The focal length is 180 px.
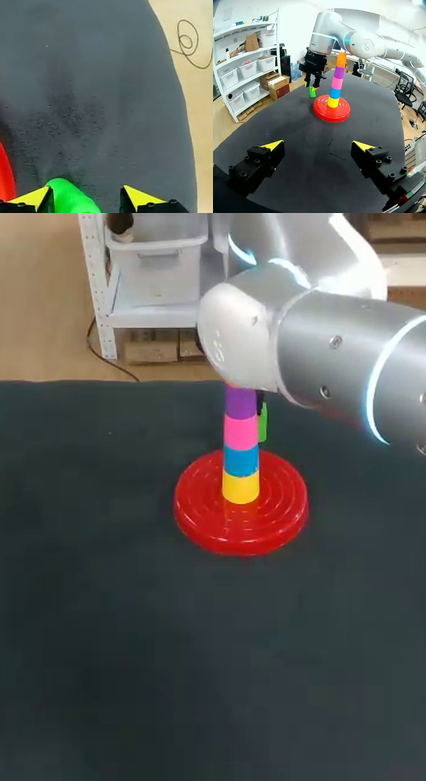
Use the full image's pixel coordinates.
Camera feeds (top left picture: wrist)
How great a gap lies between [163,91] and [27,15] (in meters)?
0.152

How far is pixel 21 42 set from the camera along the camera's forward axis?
0.148m

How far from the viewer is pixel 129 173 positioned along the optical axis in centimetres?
15.1

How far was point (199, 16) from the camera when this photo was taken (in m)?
1.233

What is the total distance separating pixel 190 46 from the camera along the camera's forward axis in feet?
3.767

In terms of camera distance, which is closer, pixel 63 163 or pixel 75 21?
pixel 63 163

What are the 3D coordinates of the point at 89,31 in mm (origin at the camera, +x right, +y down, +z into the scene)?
(-15, -71, 163)

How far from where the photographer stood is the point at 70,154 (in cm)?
14.4

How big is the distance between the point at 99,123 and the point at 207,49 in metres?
1.367

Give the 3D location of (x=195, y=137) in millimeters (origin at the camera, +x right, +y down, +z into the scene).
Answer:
(562, 180, 1056)

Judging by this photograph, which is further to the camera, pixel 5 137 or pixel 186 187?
pixel 186 187

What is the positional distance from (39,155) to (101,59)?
98mm

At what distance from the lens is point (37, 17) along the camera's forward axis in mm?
155

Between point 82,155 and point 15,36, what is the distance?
0.124 meters

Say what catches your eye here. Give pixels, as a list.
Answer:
- green cylinder (74, 208)

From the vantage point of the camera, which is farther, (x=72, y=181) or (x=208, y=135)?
(x=208, y=135)

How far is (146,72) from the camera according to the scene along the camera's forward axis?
16.9 centimetres

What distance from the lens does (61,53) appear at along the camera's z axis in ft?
0.506
